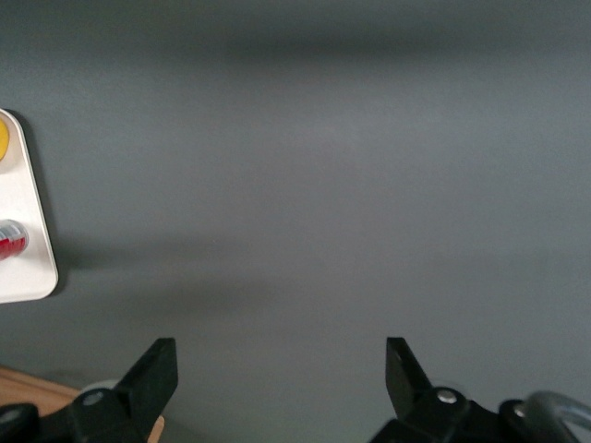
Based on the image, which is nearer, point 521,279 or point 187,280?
point 187,280

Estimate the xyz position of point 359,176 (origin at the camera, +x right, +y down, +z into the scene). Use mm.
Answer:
(88, -66, 521)

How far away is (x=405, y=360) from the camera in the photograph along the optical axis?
115 millimetres

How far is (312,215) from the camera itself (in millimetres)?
525

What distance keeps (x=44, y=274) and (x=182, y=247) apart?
7.87 inches

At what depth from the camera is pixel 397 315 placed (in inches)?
22.39

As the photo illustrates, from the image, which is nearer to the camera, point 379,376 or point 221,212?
point 221,212

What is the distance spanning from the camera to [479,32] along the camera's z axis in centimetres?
49.7

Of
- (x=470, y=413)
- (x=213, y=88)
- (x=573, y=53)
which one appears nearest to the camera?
(x=470, y=413)

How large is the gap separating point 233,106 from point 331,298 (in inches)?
12.51

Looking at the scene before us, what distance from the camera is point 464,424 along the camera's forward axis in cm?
8.6

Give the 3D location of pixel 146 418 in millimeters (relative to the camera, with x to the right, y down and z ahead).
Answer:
(-49, 63, 113)

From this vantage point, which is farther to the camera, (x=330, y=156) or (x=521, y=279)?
(x=521, y=279)

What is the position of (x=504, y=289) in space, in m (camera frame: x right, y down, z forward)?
(0.335, 0.110, 0.577)

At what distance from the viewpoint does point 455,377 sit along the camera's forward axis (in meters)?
0.601

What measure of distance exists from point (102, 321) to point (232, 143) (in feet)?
1.083

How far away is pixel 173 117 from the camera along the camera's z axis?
483mm

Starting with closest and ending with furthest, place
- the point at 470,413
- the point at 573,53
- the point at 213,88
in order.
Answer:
the point at 470,413 < the point at 213,88 < the point at 573,53

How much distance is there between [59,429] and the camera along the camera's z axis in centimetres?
9.2

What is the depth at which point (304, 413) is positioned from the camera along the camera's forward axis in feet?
1.931

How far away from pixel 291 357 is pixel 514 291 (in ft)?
1.250

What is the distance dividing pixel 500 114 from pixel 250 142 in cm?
37.0

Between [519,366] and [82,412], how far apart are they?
0.706 metres
